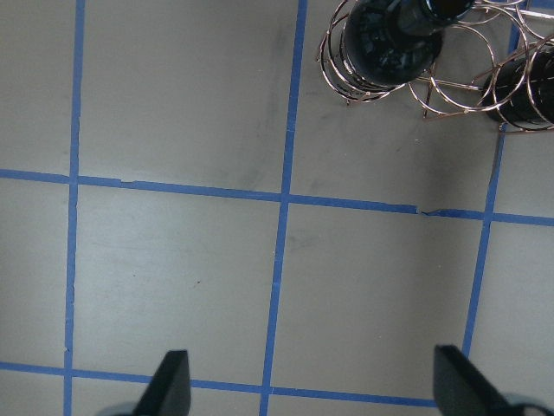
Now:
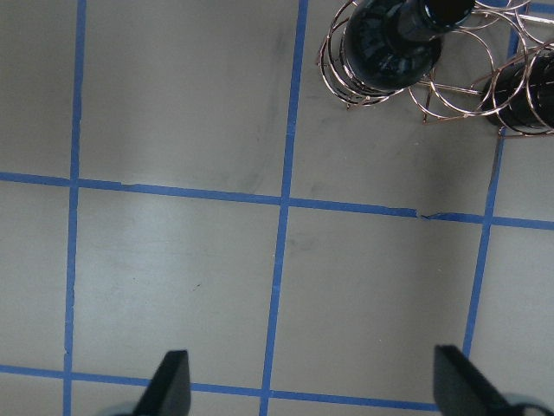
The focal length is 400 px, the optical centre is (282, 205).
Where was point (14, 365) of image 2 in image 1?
[14, 362]
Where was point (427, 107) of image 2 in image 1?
[427, 102]
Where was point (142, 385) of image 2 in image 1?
[142, 382]
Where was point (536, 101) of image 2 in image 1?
[537, 97]
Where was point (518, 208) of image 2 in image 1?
[519, 204]
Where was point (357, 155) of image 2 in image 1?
[358, 151]
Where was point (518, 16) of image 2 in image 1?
[519, 12]
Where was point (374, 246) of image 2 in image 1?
[374, 243]
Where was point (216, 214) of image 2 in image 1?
[216, 211]
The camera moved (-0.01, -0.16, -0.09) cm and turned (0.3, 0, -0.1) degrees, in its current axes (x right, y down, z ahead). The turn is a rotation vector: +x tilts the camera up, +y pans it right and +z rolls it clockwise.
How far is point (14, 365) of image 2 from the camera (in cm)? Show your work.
Same point in image 1: (14, 362)
Lens distortion: small
Corrected for the turn = (14, 362) rotated by (-0.3, 0, 0.1) degrees = (13, 364)
Shift in x = 13 - 14 = -1 px, too small to triangulate
Depth by eye ≈ 49.1 cm
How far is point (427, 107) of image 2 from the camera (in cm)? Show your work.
Same point in image 1: (427, 102)
Lens distortion: small
Corrected for the turn = (427, 102) rotated by (-0.3, 0, 0.1) degrees = (427, 104)
Shift in y = 104 - 107 = -3 px, too small to triangulate
Depth by eye ≈ 44.9 cm
